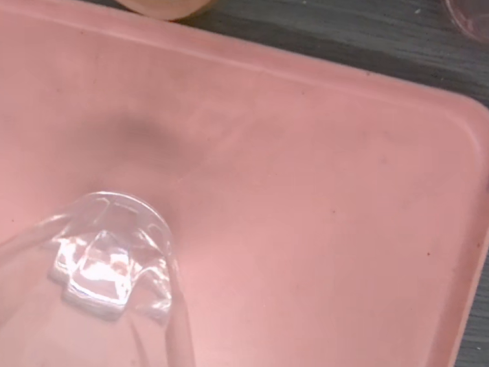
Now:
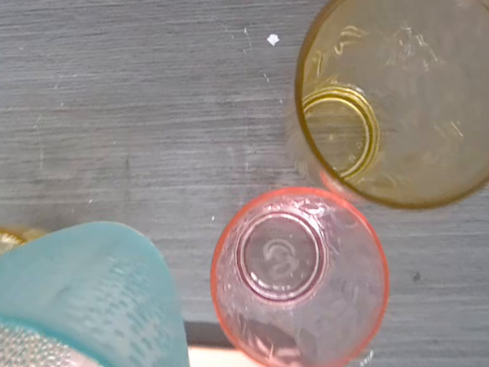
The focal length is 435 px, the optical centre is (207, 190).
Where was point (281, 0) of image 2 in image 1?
out of view
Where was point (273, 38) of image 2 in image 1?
out of view
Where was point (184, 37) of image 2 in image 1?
out of view
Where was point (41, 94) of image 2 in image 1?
out of view
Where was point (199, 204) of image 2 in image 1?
out of view
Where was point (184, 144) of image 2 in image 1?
out of view
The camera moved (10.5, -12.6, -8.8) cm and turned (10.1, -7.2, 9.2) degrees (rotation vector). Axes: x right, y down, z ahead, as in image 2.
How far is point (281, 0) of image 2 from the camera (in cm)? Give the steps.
Same point in image 1: out of view, so can't triangulate
Depth by eye ≈ 29.9 cm
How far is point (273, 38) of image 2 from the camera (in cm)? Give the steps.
Same point in image 1: out of view, so can't triangulate
Depth by eye ≈ 29.9 cm
